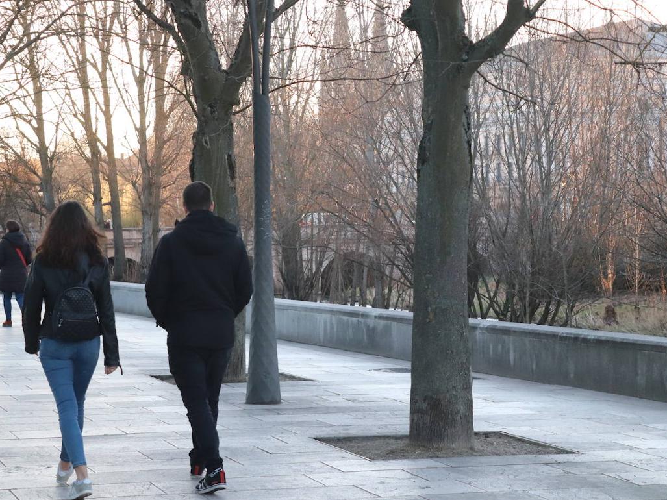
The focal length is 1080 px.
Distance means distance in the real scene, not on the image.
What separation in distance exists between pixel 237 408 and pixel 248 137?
20.8m

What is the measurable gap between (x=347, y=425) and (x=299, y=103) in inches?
806

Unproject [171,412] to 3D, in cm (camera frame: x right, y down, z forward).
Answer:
(-139, 139, 926)

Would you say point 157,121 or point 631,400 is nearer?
point 631,400

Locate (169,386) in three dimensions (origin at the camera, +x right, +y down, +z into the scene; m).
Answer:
(-1.72, 1.43, 11.33)

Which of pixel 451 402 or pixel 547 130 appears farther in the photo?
pixel 547 130

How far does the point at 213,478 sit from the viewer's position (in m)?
5.78

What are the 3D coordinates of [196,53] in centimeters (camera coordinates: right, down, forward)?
(-142, -203, 1117)

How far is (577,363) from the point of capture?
455 inches

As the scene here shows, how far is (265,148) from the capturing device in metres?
10.1

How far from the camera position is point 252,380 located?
32.5 feet

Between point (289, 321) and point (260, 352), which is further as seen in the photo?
point (289, 321)

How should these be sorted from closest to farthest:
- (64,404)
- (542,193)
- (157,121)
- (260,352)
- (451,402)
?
(64,404)
(451,402)
(260,352)
(542,193)
(157,121)

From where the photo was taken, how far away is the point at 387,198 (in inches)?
793

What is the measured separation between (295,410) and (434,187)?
9.87 feet

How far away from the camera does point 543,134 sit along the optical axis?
57.8 feet

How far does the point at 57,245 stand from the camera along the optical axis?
569cm

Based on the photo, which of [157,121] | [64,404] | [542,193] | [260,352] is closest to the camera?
[64,404]

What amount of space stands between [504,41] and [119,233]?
3772cm

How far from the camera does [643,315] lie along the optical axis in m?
18.4

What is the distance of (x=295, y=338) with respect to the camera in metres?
17.7

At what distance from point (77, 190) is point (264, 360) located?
4805 centimetres

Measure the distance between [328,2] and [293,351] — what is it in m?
6.73
